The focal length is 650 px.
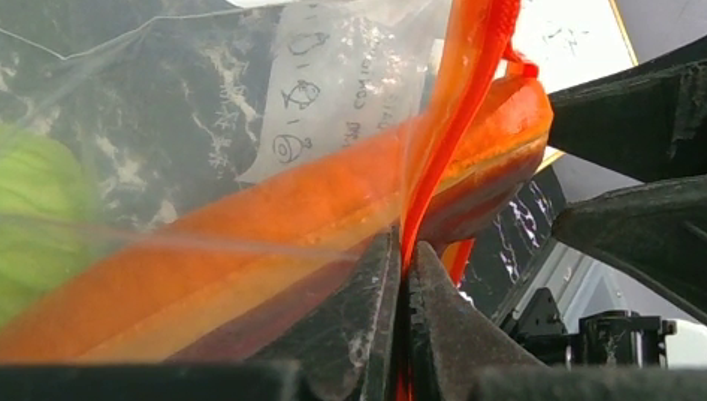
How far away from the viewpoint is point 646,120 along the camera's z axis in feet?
0.726

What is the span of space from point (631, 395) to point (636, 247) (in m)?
0.169

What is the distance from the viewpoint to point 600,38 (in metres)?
0.616

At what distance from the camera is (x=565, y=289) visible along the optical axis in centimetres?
72.7

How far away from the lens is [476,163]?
0.522 feet

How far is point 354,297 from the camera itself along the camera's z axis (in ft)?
0.345

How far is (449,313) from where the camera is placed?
95 millimetres

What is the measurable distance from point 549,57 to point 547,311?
0.262 metres

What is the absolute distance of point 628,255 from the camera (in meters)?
0.188

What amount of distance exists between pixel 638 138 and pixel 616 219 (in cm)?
6.2

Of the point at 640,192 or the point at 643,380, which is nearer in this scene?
the point at 643,380

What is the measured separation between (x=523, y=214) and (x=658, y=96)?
49.0 cm

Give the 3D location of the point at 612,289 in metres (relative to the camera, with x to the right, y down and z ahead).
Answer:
(0.340, 0.117, 0.825)

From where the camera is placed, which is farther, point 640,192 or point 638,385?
point 640,192

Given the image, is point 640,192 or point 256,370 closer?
point 256,370

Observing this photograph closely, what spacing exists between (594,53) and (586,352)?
0.944 ft

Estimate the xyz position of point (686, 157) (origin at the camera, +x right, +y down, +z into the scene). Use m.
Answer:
(0.124, -0.016, 0.229)

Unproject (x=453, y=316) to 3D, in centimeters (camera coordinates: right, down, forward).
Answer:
(1.5, 1.7, 9.4)

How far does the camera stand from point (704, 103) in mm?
214

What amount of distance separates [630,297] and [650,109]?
69.0cm

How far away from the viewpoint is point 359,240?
5.77 inches
